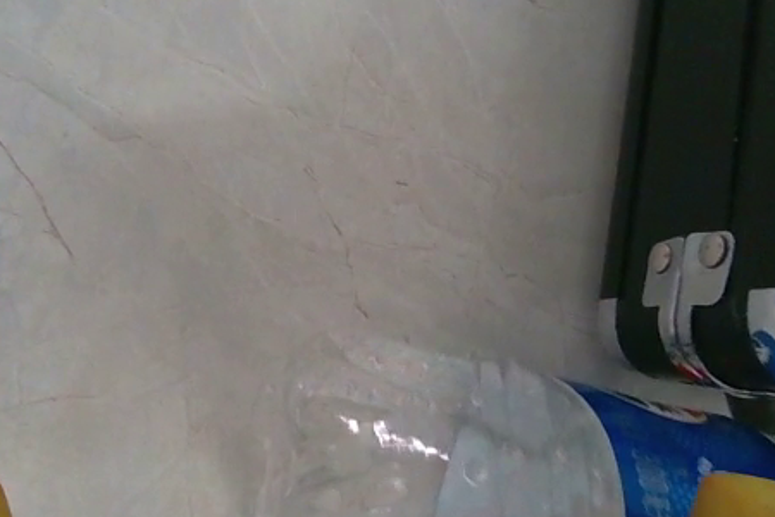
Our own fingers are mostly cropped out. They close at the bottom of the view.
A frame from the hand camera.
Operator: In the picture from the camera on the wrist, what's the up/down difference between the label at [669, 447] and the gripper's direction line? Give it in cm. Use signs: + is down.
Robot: -0.2
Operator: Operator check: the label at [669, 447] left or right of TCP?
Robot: right
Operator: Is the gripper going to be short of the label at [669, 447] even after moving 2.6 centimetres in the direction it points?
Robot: no
